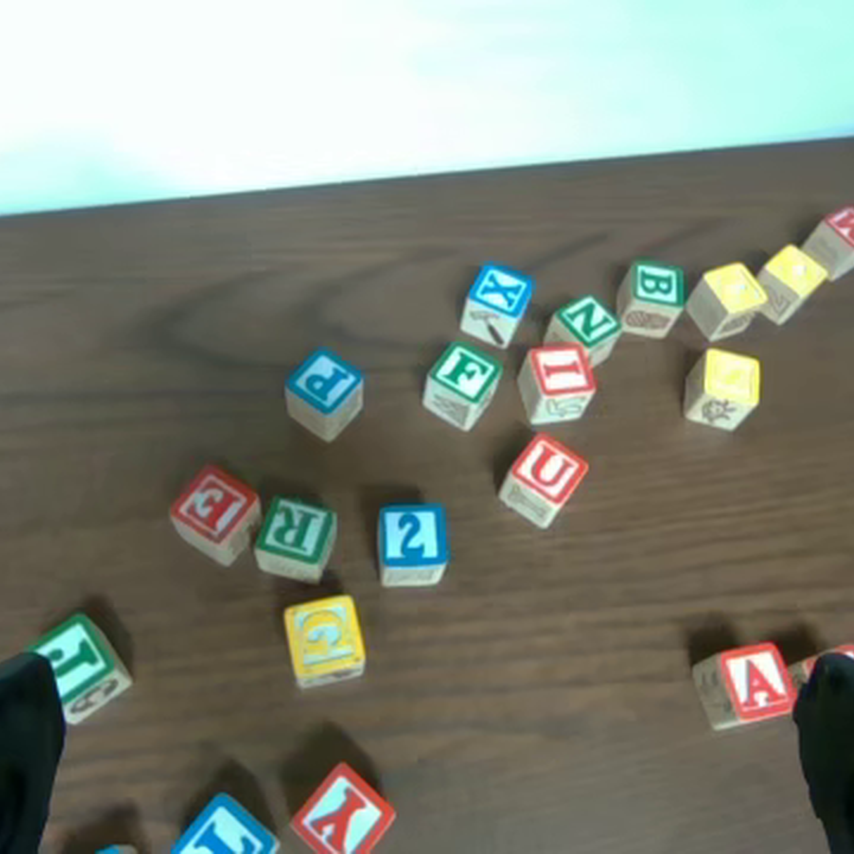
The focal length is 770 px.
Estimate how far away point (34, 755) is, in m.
0.09
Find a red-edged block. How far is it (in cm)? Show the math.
Pixel: (214, 513)
Edge pixels: (185, 492), (250, 535)
Size in the image = √((250 − 185)² + (535 − 492)²) = 78 px
True size ≈ 3.6 cm
Depth = focal length × true size / size in the image = 770 × 3.6 / 78 = 35.5 cm
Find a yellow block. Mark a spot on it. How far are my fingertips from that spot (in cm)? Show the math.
Where the fingertips would meet: at (415, 700), depth ≈ 9.5 cm
Yellow block: at (326, 639), depth ≈ 32.9 cm
Ahead = object depth − fingertip depth = 32.9 − 9.5 = 23.4 cm
Right of the fingertips ≈ -4.0 cm
Down from the fingertips ≈ 5.7 cm
Distance = √(ahead² + right² + down²) = √(23.4² + (-4.0)² + 5.7²) = 24.4 cm
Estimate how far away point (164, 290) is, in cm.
44.2
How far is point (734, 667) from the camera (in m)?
0.34
